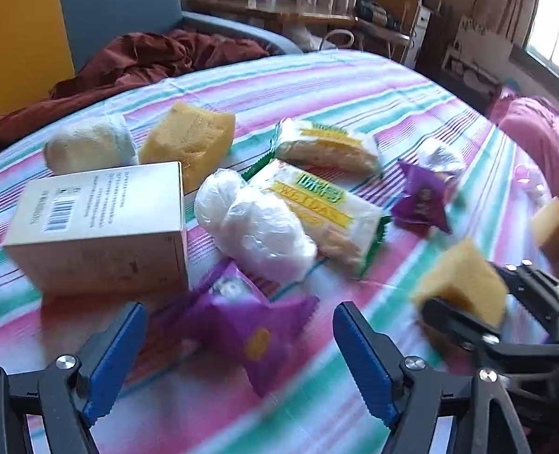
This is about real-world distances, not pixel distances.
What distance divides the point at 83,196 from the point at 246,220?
0.086 m

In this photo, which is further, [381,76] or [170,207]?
[381,76]

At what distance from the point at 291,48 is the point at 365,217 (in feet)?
1.742

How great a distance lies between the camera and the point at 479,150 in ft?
1.159

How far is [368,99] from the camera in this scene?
1.210 ft

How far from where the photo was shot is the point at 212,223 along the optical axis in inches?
5.86

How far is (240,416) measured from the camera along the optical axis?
0.110 m

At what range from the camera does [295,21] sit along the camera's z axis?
28.74 inches

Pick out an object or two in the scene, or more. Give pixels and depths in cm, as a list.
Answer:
- cream box (102, 231): 10.7 cm
- purple packet (246, 323): 11.1 cm

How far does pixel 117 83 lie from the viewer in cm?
31.1

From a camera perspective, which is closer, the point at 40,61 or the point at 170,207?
the point at 170,207

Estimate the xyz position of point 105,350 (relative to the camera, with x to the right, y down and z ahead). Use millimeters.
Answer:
(-53, 39, 71)

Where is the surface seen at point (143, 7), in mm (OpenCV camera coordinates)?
(-360, -634, 567)

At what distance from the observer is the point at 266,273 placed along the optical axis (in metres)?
0.148

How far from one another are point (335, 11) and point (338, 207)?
1.601 meters

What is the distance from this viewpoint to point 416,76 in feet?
1.763

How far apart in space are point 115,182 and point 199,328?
0.084 metres

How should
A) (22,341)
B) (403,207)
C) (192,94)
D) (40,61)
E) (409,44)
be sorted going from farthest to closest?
(409,44), (40,61), (192,94), (403,207), (22,341)
